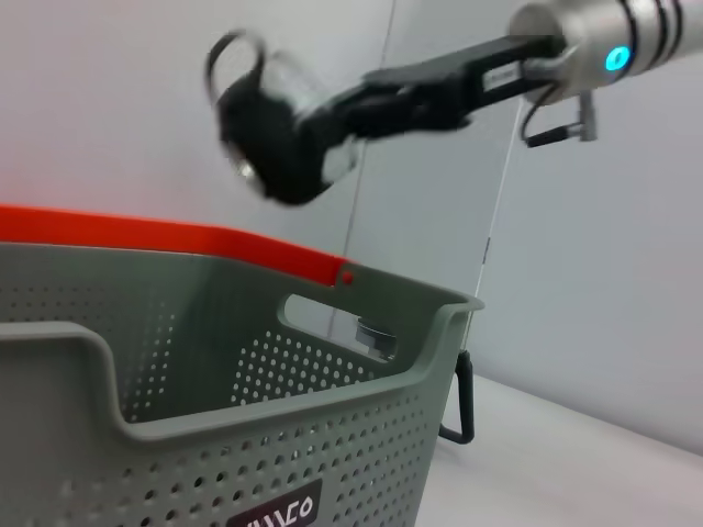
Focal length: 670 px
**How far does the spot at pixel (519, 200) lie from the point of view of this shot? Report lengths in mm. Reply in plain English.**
From the lens, the spot at pixel (519, 200) is about 1012 mm away.

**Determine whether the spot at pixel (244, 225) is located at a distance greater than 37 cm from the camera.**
Yes.

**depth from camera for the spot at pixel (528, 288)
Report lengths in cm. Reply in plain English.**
From the viewpoint of this photo, the spot at pixel (528, 288) is 100.6 cm away.

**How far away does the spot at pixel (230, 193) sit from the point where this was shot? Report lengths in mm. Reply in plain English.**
From where the picture was taken, the spot at pixel (230, 193) is about 585 mm away.

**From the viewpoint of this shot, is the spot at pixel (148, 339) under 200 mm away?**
No.

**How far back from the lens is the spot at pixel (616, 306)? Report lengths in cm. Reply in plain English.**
The distance from the camera to the spot at pixel (616, 306) is 93.2 cm.

